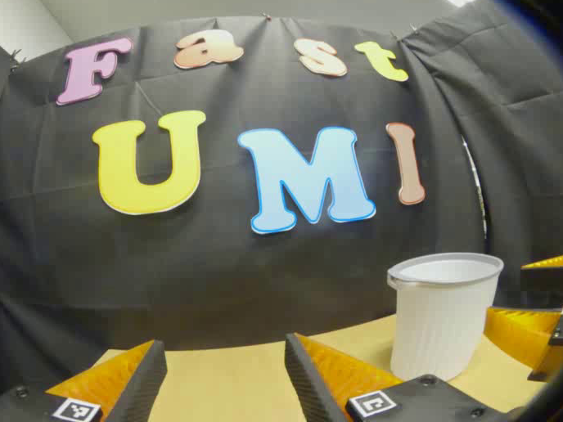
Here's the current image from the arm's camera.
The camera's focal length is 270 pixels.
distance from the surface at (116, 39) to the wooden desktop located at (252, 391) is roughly 146.7cm
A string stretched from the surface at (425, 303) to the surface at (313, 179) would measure 49.7cm.
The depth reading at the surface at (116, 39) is 71.4cm.
